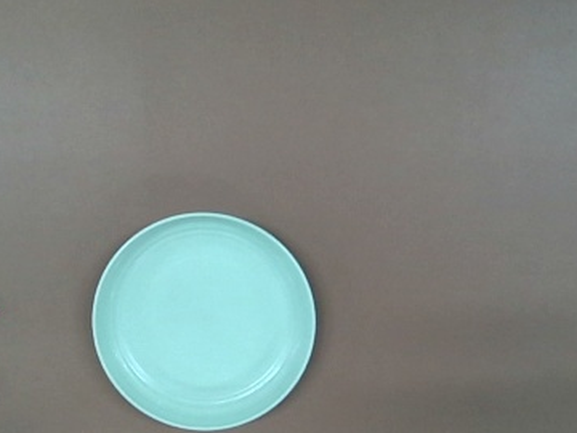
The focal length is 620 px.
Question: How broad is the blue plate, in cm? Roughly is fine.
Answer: 20 cm

